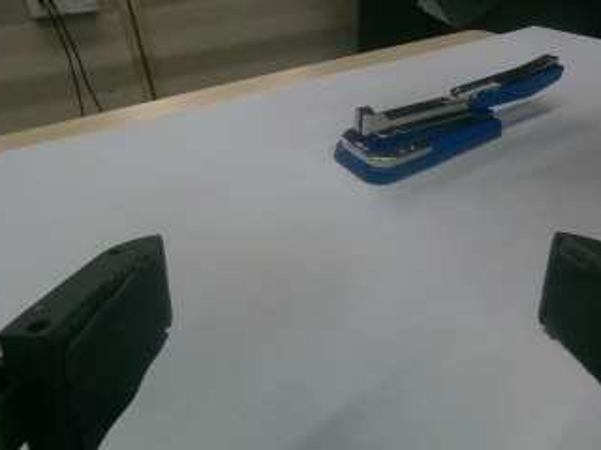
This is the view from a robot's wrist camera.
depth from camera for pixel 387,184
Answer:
Its depth is about 10.6 in.
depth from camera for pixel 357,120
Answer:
Its depth is about 10.7 in.
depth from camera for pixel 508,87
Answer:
Its depth is about 12.4 in.
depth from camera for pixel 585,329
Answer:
Its depth is about 3.1 in.
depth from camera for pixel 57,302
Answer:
Its depth is about 2.7 in.
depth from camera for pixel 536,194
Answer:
Its depth is about 10.0 in.
